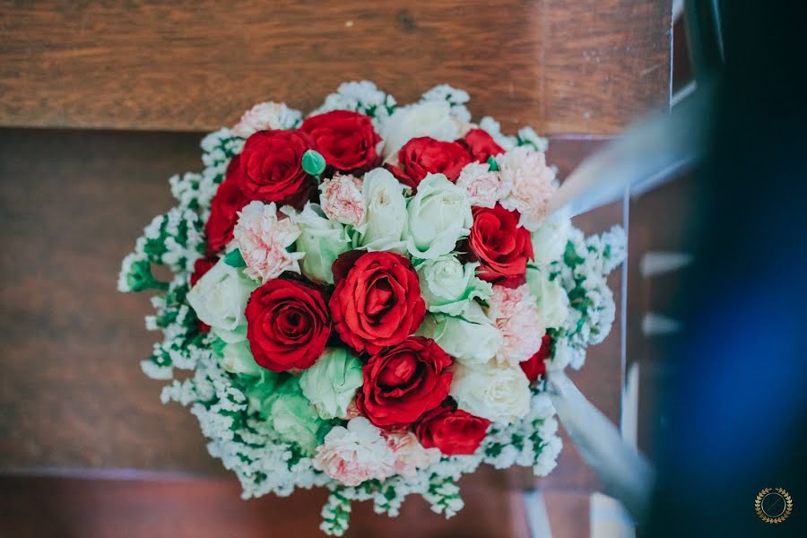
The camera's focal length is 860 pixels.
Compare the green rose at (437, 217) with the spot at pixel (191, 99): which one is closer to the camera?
the green rose at (437, 217)
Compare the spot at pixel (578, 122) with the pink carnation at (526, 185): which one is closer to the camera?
the pink carnation at (526, 185)
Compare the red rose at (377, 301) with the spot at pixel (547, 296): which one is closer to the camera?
the red rose at (377, 301)
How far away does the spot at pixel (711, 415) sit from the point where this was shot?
48.8cm
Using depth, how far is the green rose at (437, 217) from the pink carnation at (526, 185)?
7.1cm
